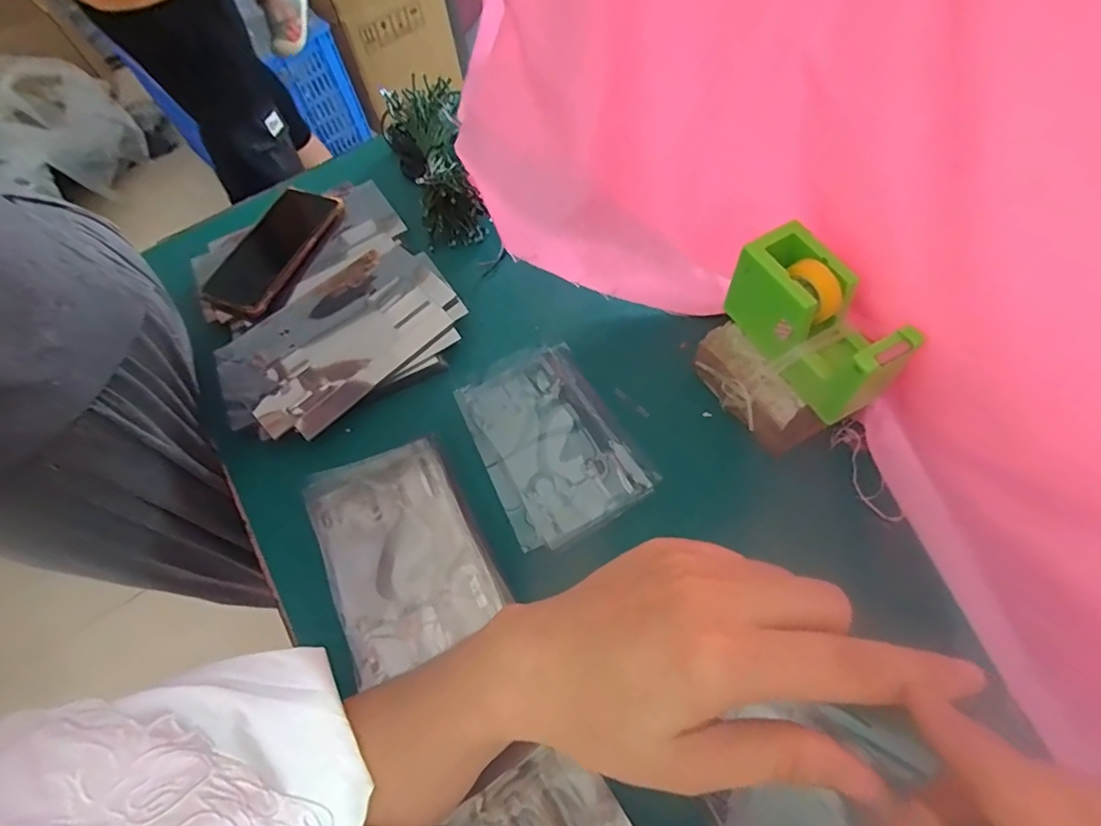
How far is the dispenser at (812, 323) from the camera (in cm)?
38.5
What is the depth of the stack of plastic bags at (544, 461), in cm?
45.8
